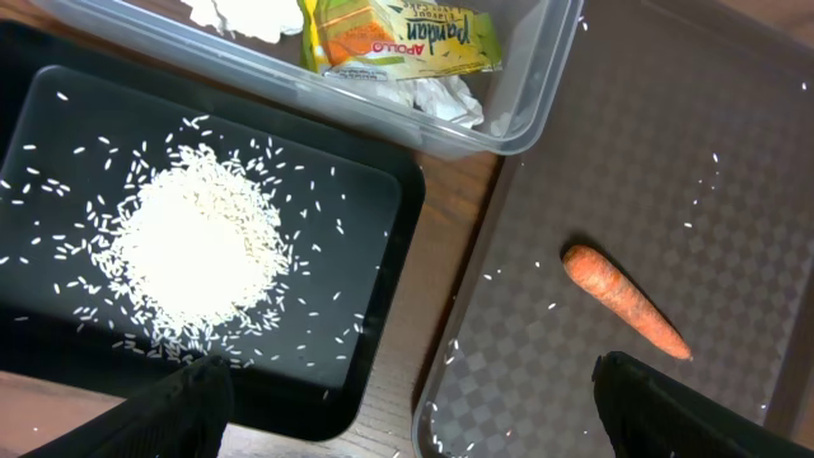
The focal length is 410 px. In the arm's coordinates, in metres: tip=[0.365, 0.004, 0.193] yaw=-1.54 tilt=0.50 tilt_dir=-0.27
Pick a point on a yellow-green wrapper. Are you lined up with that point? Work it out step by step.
Yellow-green wrapper: pixel (401, 31)
Where the gripper would land: (363, 283)
Error right in the image: about 0.018 m
Error up in the image: about 0.157 m
Image right, in the arm's axes = (cos(yaw), sin(yaw)) = (cos(-1.54), sin(-1.54)) = (0.031, -1.000)
Image up, in the arm's axes = (-sin(yaw), cos(yaw)) = (1.000, 0.031)
Move = error right * image right + error up * image up = 0.018 * (0.031, -1.000) + 0.157 * (1.000, 0.031) = (0.158, -0.013) m
Goal = tip + move = (0.365, 0.004) + (0.158, -0.013) = (0.523, -0.009) m
Distance to move = sqrt(0.158^2 + (-0.013)^2) = 0.159 m
Lined up (within 0.02 m)? 0.159 >= 0.02, so no
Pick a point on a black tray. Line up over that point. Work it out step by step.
Black tray: pixel (380, 191)
Where the gripper would land: (363, 283)
Error right in the image: about 0.011 m
Error up in the image: about 0.065 m
Image right, in the arm's axes = (cos(yaw), sin(yaw)) = (cos(-1.54), sin(-1.54)) = (0.031, -1.000)
Image up, in the arm's axes = (-sin(yaw), cos(yaw)) = (1.000, 0.031)
Move = error right * image right + error up * image up = 0.011 * (0.031, -1.000) + 0.065 * (1.000, 0.031) = (0.065, -0.009) m
Goal = tip + move = (0.365, 0.004) + (0.065, -0.009) = (0.430, -0.005) m
Distance to move = sqrt(0.065^2 + (-0.009)^2) = 0.066 m
Lined up before moving (within 0.02 m)? 0.066 >= 0.02, so no
